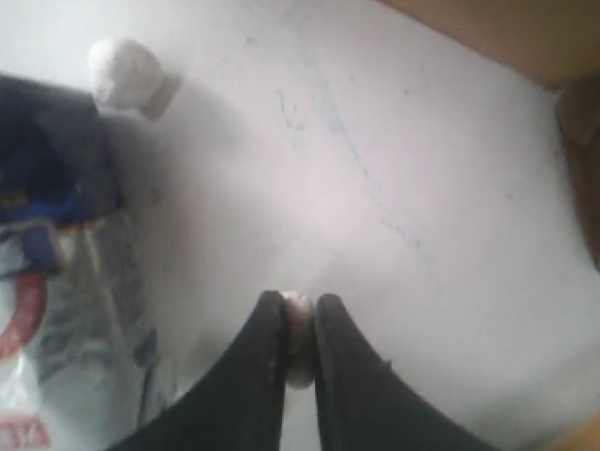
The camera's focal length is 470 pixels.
1. How far away from the viewer does the point at (114, 315) sit?
a) 220 mm
b) 118 mm
c) 410 mm
b
2. From the viewpoint of this shot, is the point at (278, 62) under 200 mm away?
a) Yes
b) No
a
3. Depth reading at the point at (203, 194)?
a) 70 mm
b) 291 mm
c) 594 mm
d) 143 mm
d
4. How far from the point at (278, 62) is the point at (395, 206)?
a) 86 mm
b) 55 mm
b
5. the depth at the point at (210, 106)?
a) 202 mm
b) 137 mm
b
6. I'd like the distance from the camera to the point at (395, 206).
a) 143 mm
b) 575 mm
c) 286 mm
d) 1154 mm
a
7. Can you tell if the point at (252, 329) is more than 60 mm away from the camera?
a) Yes
b) No
a
